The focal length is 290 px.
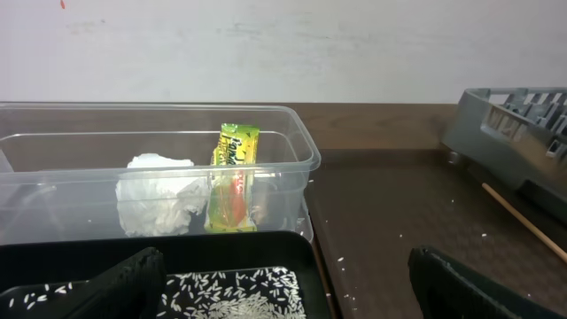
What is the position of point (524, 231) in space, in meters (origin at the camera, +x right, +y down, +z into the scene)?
(0.294, 0.088, 0.350)

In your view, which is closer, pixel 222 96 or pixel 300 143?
pixel 300 143

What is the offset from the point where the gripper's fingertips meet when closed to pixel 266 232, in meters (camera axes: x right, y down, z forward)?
(-0.017, 0.031, 0.163)

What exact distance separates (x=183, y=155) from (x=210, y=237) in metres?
0.146

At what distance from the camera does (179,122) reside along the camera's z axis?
337 millimetres

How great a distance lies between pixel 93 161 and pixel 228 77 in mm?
298

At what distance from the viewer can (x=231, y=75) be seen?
0.562 meters

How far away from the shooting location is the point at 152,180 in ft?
0.744

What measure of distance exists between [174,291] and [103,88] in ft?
1.460

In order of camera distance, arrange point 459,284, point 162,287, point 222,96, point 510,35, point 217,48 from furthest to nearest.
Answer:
point 510,35 → point 222,96 → point 217,48 → point 162,287 → point 459,284

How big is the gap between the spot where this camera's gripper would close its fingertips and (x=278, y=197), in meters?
0.170

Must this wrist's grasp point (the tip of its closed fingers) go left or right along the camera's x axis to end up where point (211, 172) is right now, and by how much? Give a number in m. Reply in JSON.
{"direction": "left", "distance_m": 0.059}

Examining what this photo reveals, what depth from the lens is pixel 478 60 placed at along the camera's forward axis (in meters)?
0.655

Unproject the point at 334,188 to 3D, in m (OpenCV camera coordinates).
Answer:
(0.065, 0.038, 0.385)

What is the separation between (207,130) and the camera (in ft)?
1.141

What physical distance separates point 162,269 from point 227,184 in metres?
0.148

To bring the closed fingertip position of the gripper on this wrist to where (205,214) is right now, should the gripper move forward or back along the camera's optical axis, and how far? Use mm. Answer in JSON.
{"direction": "forward", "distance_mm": 162}

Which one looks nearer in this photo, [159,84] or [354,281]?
[354,281]

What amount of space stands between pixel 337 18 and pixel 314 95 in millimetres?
154

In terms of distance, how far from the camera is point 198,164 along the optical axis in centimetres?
37.0

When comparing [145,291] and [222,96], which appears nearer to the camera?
[145,291]

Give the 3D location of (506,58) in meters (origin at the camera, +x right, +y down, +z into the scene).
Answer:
(0.516, -0.238, 0.666)

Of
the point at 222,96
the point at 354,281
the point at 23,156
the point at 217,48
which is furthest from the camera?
the point at 222,96

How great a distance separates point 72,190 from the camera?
0.216 m

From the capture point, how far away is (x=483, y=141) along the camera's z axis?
459mm

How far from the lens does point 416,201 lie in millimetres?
379

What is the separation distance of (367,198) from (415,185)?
0.281 ft
